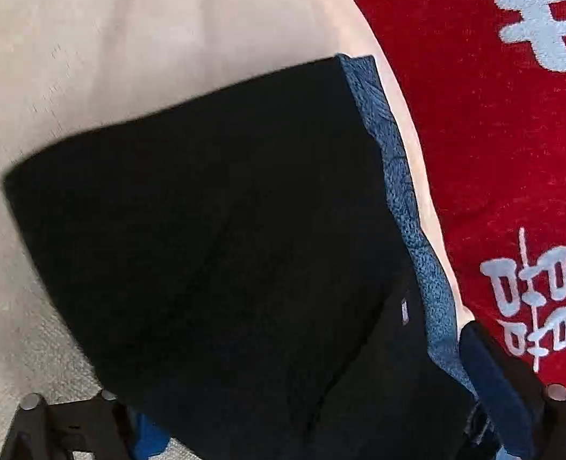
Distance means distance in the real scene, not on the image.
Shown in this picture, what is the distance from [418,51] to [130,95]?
0.622 feet

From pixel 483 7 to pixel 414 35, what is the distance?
0.176 feet

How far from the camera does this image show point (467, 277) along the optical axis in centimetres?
28.0

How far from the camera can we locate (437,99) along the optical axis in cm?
20.7

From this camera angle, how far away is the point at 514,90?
0.559 feet

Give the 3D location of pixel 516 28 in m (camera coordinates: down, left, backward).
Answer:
(-0.133, -0.145, -0.145)

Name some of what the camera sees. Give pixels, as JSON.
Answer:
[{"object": "cream blanket", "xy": [64, 24]}, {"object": "folded pants", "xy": [226, 250]}]

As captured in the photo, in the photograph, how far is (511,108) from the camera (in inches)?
7.07

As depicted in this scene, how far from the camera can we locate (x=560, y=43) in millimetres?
134

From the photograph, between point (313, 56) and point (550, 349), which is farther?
point (550, 349)

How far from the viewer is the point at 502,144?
7.85 inches

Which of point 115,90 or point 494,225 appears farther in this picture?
point 494,225

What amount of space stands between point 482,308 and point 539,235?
10.0 centimetres

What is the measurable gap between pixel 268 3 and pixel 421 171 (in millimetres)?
161

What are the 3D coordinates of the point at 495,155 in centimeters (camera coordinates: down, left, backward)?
(-5.7, -15.7, -20.7)

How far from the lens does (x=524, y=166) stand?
0.199 metres

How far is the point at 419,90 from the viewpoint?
0.685ft

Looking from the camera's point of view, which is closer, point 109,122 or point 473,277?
point 109,122
